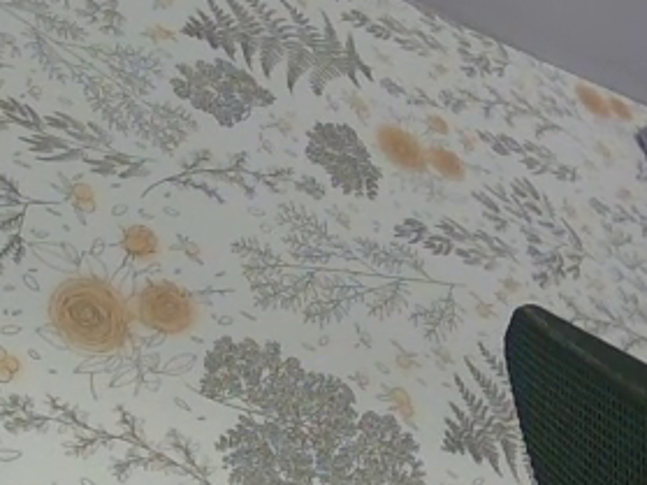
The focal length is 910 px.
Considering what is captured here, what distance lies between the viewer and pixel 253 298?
0.480 meters

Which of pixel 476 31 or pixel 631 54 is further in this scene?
pixel 631 54

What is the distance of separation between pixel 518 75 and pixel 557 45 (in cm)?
11.0

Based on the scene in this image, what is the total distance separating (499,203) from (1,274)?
0.380m

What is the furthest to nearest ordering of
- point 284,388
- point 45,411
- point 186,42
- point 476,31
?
point 476,31 → point 186,42 → point 284,388 → point 45,411

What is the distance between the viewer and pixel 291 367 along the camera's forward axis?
18.41 inches

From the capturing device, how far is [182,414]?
41.6cm

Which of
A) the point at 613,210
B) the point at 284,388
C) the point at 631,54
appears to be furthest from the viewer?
the point at 631,54

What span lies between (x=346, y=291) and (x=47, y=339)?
18.6 centimetres

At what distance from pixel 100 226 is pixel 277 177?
0.131 metres

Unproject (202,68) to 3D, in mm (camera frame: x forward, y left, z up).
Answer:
(564, 76, 109)

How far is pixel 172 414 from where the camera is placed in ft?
1.356

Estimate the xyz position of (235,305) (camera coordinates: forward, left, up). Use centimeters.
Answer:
(47.1, 4.6, -3.2)

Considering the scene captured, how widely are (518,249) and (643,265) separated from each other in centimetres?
13.9

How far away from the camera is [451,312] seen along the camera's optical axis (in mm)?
565

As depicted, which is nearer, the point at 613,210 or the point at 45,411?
the point at 45,411

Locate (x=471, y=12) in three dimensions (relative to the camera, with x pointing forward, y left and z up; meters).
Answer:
(0.829, -0.133, 0.207)

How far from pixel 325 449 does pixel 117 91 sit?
0.229 metres

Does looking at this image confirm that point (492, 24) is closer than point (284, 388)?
No

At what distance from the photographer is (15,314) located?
39.5cm

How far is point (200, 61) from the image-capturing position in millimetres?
567

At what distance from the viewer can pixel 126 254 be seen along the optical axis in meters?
0.449

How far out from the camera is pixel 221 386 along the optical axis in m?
0.437
